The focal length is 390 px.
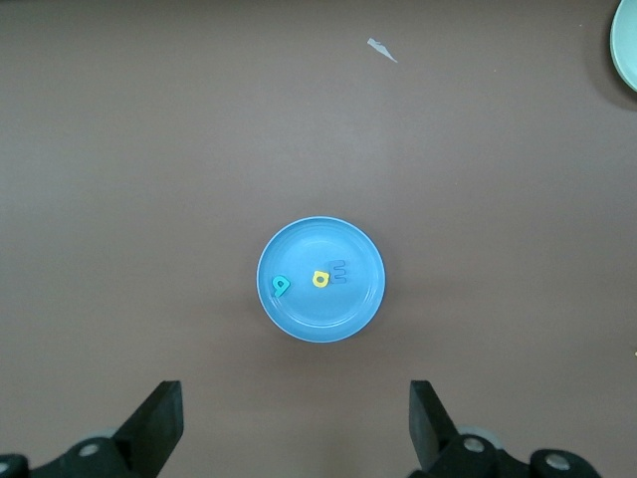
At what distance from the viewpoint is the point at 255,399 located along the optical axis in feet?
2.099

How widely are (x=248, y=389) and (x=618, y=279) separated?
2.034ft

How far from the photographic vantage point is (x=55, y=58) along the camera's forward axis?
0.596 meters

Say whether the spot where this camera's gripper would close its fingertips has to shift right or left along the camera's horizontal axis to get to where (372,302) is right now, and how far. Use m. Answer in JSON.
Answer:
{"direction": "right", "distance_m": 0.090}

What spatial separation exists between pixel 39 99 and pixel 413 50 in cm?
58.8

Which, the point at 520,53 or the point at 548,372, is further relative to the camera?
the point at 548,372

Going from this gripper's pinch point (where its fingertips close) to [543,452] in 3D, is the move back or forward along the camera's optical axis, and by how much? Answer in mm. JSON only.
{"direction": "back", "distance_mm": 64}

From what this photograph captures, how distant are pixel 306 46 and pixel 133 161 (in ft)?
1.061

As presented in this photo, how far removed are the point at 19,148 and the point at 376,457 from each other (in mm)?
770

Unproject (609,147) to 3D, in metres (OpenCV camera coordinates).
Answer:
(0.439, -0.146, 0.583)

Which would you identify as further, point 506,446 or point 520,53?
point 506,446

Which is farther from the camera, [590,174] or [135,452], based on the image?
[590,174]

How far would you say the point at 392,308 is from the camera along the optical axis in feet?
2.029

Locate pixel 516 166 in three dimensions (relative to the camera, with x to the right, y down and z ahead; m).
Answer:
(0.300, -0.118, 0.591)

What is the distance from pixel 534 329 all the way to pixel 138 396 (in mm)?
662

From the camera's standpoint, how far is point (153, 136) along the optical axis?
603 millimetres

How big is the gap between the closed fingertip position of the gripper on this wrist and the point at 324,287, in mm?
447

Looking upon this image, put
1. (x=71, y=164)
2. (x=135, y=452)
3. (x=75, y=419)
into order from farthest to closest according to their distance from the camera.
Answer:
(x=75, y=419), (x=71, y=164), (x=135, y=452)

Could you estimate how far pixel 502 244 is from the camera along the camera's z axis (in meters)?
0.603

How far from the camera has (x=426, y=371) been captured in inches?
24.65

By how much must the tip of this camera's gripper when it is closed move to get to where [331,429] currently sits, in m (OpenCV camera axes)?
(0.028, 0.248, 0.476)

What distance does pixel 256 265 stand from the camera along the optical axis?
61.8cm

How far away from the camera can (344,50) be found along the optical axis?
58.2cm

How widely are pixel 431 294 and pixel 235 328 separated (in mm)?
321

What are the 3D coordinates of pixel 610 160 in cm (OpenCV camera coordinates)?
(44.2, -12.6, 58.5)

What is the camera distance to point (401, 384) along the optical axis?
629mm

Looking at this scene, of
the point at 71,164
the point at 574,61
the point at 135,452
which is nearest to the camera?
the point at 135,452
